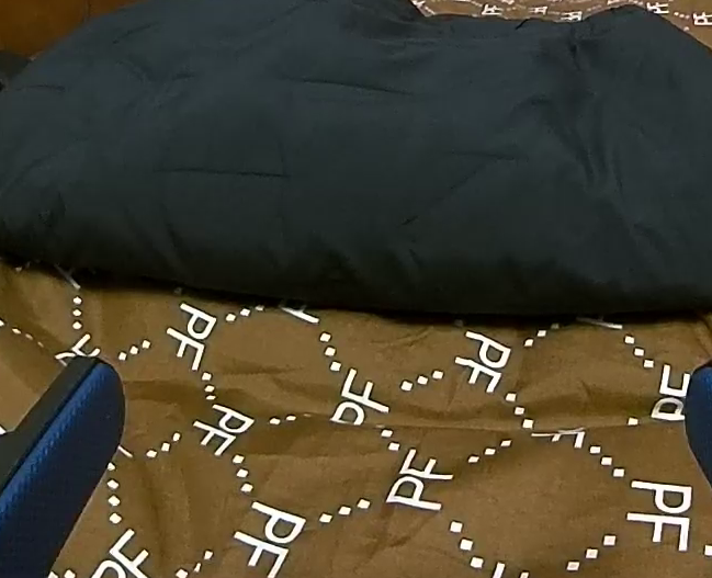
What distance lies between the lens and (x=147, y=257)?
358mm

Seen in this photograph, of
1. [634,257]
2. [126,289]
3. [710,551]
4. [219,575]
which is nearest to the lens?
[710,551]

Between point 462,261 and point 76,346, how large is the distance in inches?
9.13

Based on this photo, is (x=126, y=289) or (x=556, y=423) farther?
(x=126, y=289)

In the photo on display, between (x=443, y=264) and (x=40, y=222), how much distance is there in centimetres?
22.8

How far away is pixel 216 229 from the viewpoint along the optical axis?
342 mm

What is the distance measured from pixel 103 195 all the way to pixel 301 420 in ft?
0.520

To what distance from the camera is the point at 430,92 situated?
1.131ft

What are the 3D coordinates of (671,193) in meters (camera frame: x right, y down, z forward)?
(0.156, -0.043, 0.305)

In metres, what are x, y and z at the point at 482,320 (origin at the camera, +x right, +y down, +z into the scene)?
(0.068, 0.018, 0.362)

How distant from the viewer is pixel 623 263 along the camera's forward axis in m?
0.305

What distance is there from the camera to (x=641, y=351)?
32.2 centimetres

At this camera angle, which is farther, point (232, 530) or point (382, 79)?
point (382, 79)

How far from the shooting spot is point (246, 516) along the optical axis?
28.5 centimetres

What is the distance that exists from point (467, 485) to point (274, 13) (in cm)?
30.6

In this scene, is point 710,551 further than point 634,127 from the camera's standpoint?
No

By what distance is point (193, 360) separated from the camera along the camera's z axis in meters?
0.371

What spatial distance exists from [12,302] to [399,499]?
25.8cm

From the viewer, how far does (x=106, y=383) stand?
107mm

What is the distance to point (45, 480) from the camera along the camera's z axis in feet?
0.282

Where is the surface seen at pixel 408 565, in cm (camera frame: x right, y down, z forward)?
(1.9, 11.0, 25.1)

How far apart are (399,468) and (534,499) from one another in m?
0.061

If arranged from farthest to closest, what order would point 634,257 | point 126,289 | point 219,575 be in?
point 126,289 > point 634,257 > point 219,575
